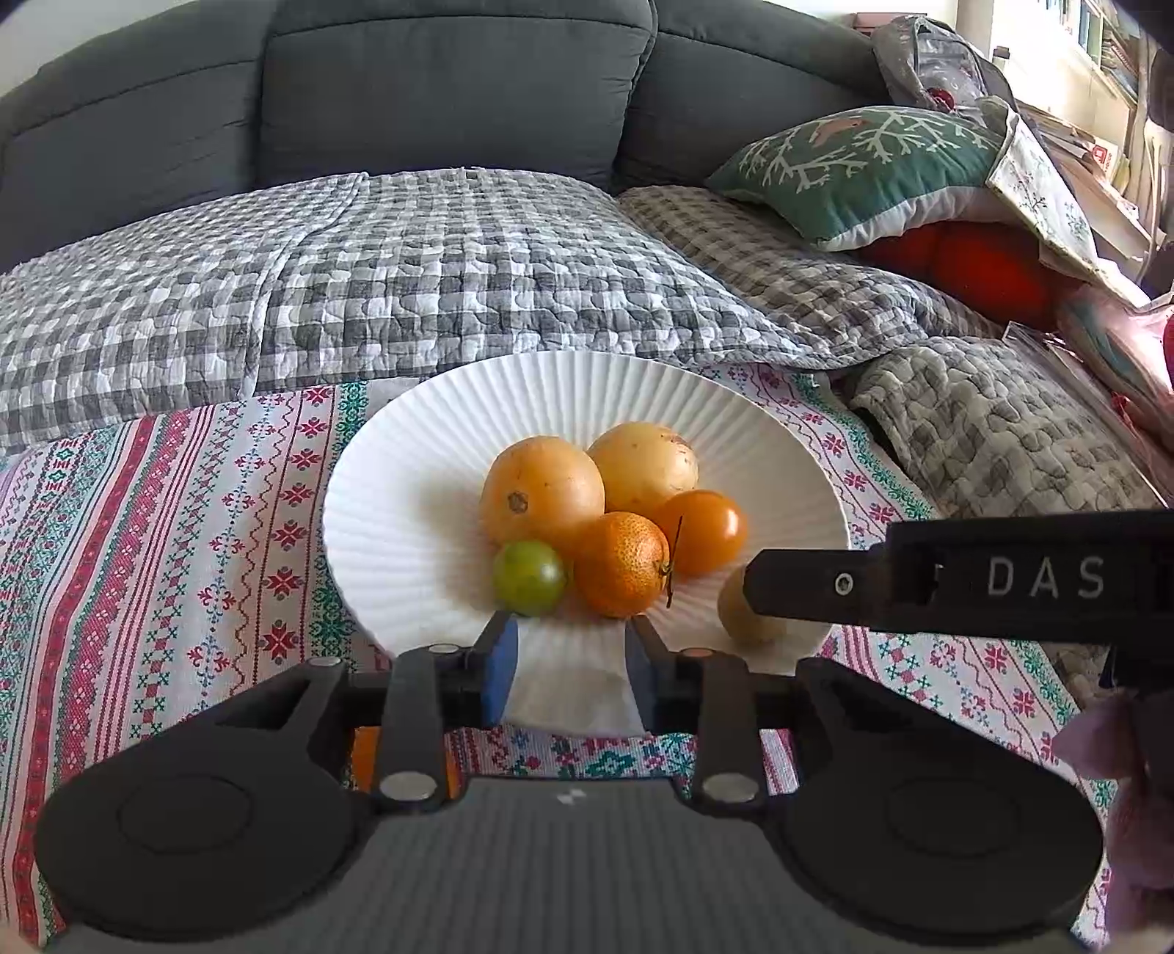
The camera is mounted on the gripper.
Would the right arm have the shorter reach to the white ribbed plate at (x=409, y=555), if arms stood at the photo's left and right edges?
No

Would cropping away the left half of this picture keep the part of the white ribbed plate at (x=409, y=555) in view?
No

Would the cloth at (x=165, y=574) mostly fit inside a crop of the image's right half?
No

